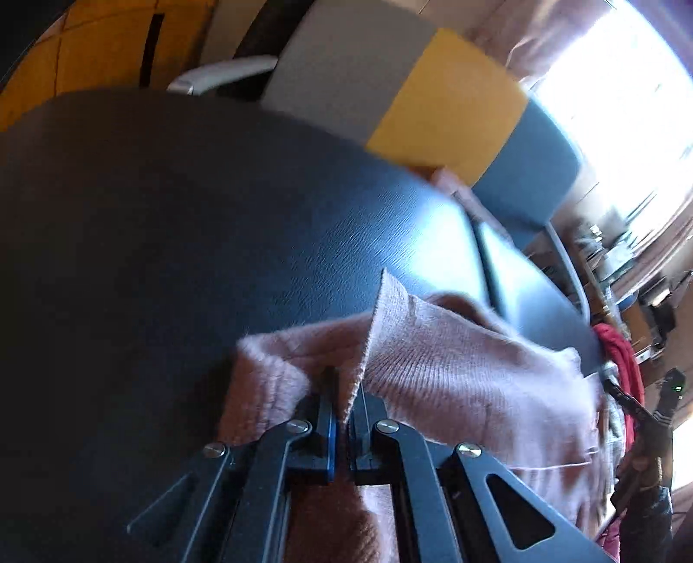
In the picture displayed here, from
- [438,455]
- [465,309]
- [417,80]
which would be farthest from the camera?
[417,80]

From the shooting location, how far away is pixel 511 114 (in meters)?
0.60

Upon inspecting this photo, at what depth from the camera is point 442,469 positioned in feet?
0.22

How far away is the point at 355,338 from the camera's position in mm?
138

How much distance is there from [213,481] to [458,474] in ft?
0.23

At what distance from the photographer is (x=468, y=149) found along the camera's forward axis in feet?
2.36

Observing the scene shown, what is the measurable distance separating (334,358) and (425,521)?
92mm

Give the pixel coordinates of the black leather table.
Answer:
[173,217]

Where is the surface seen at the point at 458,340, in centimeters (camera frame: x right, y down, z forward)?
(7.9, 2.6, 16.6)

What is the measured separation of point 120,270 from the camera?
13.3 cm

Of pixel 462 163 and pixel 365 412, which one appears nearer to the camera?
pixel 365 412

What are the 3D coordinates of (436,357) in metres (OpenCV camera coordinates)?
(0.058, 0.035, 0.154)

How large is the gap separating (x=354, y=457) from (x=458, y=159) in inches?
37.18

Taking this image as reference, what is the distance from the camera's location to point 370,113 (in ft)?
2.12

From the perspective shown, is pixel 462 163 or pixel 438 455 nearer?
pixel 438 455

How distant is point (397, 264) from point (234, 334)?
5.93 inches

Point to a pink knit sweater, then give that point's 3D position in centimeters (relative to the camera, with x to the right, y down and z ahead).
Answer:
(455, 368), at (7.1, 4.2, 15.2)

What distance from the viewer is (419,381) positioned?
0.465ft

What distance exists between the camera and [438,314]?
0.568 ft
